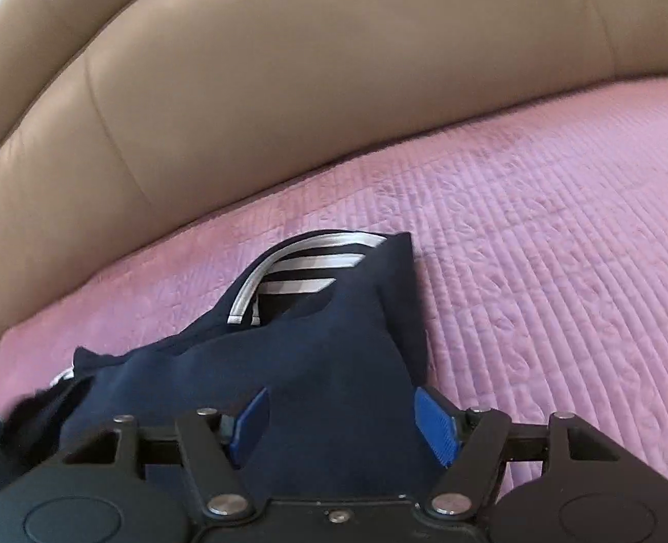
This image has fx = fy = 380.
[INFO] closest between the tan headboard @ column 312, row 86 and the pink quilted bedspread @ column 568, row 250: pink quilted bedspread
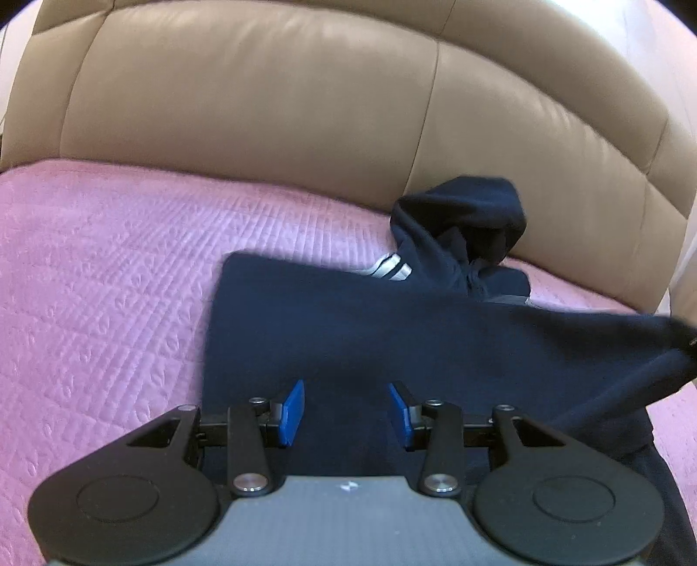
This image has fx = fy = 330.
[INFO] closest between the tan leather headboard @ column 262, row 109 and the spot at pixel column 145, row 328: spot at pixel column 145, row 328
